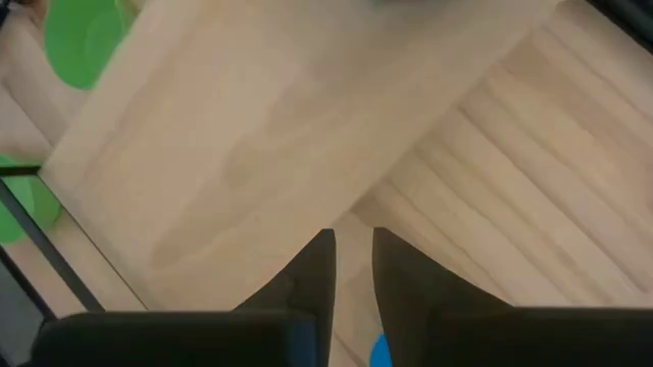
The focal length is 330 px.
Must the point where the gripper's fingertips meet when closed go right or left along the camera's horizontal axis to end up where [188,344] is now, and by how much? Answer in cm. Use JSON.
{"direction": "left", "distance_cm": 2.5}

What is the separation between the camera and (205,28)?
22.2 cm

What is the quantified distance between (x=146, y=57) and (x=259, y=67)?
0.293 ft

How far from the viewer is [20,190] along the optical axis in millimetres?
464

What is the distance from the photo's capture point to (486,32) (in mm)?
173

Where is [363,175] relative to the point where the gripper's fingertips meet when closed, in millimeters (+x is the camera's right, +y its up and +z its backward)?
(13, 25, -91)

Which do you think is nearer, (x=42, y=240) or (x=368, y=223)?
(x=42, y=240)

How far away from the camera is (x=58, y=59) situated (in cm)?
38.2

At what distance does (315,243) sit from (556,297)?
12.56 inches

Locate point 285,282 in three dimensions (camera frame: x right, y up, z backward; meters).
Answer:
(-0.008, -0.020, -0.067)

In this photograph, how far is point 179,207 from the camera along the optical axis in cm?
23.8

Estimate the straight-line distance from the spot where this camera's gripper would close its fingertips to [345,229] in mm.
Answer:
248

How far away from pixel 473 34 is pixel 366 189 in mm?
102

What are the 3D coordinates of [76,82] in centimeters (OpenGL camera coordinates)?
(-29.0, 12.2, -38.4)

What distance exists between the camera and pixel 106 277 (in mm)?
454

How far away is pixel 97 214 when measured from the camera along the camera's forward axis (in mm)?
258

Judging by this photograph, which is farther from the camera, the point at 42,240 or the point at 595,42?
the point at 595,42

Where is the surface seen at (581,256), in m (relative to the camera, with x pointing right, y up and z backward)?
(0.232, -0.063, -0.295)

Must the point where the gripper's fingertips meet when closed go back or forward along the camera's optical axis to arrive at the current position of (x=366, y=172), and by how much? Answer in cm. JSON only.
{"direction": "forward", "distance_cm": 9.0}

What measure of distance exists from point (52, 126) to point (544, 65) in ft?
1.939

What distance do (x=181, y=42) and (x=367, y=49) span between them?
130mm

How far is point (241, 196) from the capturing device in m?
0.225

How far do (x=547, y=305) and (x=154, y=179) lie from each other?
1.180 ft

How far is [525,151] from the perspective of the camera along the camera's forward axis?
29.8cm

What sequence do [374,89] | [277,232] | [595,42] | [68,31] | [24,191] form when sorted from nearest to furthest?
1. [374,89]
2. [277,232]
3. [595,42]
4. [68,31]
5. [24,191]

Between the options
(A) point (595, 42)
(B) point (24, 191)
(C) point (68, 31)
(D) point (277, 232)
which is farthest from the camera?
(B) point (24, 191)
